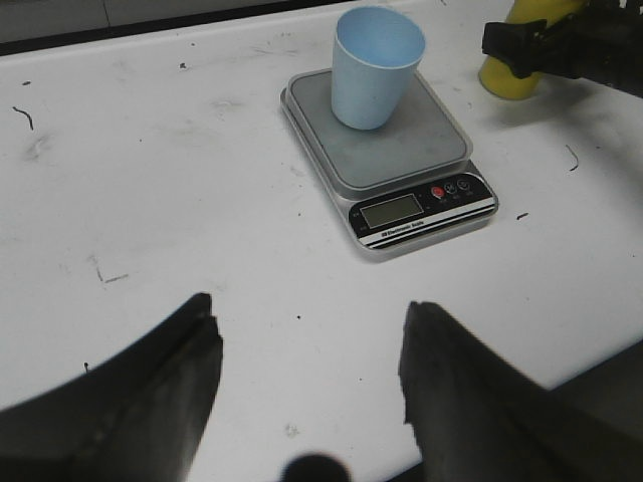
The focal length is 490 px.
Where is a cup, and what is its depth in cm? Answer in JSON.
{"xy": [378, 47], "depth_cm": 43.8}
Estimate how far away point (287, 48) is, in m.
0.559
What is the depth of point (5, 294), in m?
0.364
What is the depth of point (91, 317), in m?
0.363
